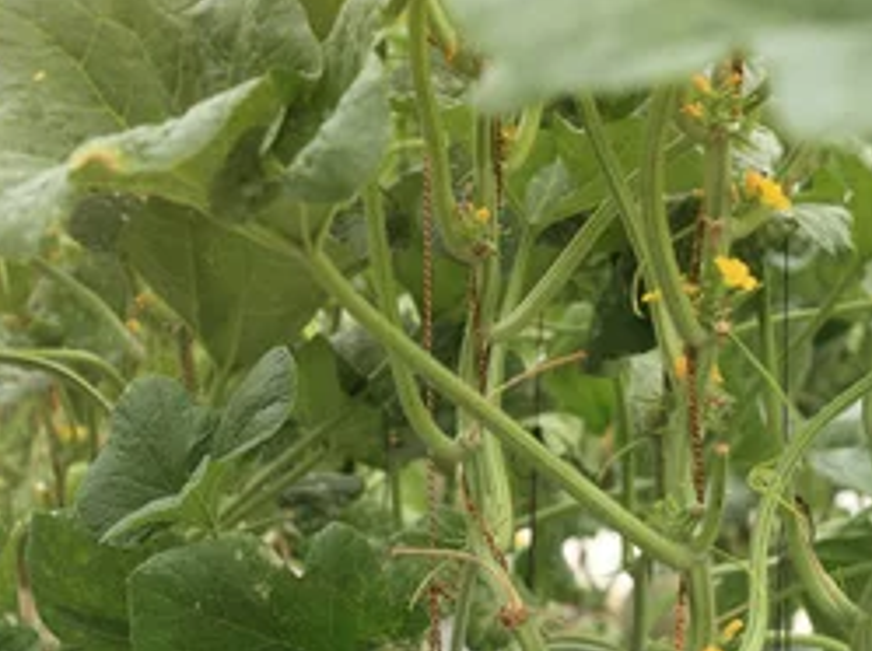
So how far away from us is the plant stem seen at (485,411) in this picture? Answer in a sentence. Relative to the camera, the plant stem seen at (485,411) sits at a depth of 5.0 feet.
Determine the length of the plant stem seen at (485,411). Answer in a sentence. From one end to the other, the plant stem seen at (485,411) is roughly 0.9 feet.
